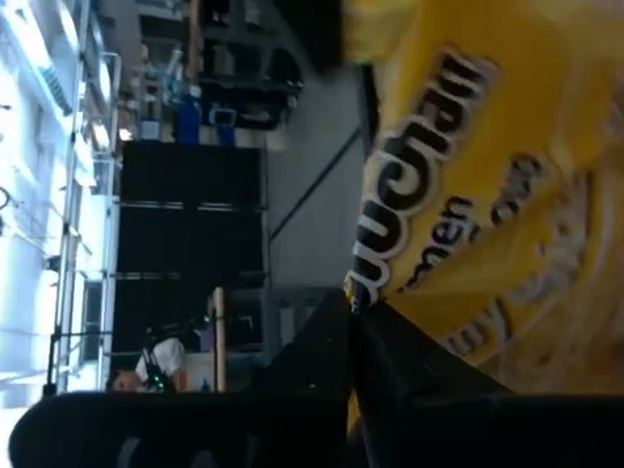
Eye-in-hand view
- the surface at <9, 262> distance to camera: 3.913 m.
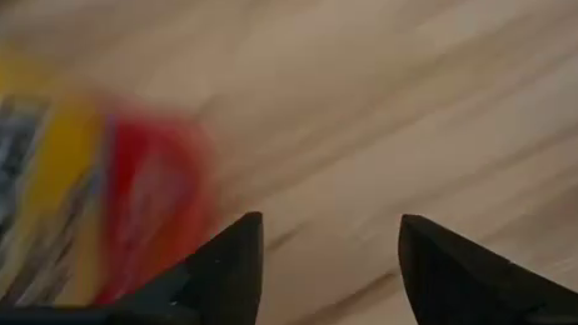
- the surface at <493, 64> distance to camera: 0.228 m.
